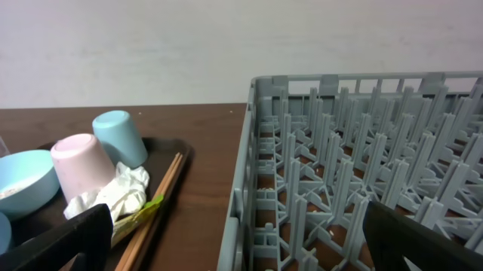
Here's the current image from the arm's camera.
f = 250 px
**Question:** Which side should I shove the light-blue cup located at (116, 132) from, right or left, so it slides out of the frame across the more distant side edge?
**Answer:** left

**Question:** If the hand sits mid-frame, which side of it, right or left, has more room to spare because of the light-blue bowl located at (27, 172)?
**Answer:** right

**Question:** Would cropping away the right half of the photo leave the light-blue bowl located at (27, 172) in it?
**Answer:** yes

